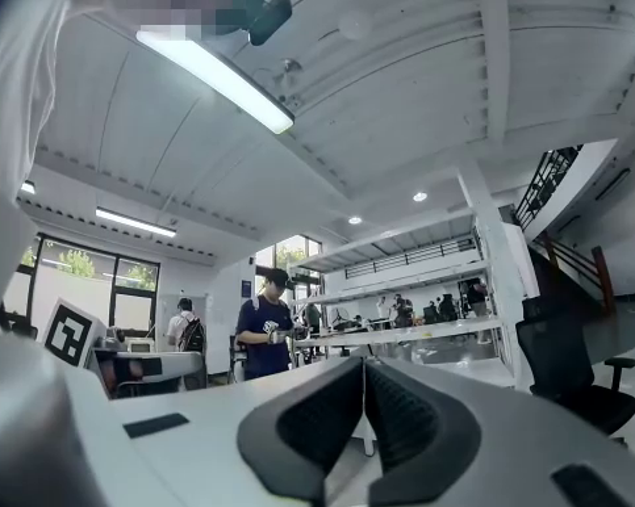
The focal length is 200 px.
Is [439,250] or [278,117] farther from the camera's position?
[439,250]

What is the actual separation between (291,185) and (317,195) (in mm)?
397

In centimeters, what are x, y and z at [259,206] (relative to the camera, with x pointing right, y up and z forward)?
(-86.4, 68.3, 295.0)

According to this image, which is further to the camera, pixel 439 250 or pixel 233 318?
pixel 439 250

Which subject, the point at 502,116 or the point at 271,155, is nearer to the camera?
the point at 502,116

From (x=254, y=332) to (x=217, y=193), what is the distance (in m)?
1.93

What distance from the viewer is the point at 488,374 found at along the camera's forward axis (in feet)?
3.15

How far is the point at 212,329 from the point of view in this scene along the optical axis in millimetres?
4073

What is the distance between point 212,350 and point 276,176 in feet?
12.12

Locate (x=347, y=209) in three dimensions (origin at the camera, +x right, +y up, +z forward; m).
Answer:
(0.402, 0.608, 2.678)

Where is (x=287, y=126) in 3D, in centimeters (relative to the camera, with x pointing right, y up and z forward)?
(-25.2, 92.0, 134.8)

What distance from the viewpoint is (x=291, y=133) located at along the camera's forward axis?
179.2 centimetres

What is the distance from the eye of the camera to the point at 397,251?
6.582 ft

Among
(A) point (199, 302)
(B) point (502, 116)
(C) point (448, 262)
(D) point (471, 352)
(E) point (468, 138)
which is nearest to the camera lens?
(B) point (502, 116)

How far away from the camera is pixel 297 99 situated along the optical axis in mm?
1458

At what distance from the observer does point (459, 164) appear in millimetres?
1691

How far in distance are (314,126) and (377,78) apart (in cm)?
71.2

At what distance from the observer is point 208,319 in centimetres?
410.7

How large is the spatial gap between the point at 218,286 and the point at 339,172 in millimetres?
3927

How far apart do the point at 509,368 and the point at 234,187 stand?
337.1 centimetres

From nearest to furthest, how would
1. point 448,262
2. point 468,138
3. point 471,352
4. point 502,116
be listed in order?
point 502,116, point 468,138, point 471,352, point 448,262

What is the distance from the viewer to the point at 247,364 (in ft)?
5.12

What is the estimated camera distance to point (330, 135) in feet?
5.97
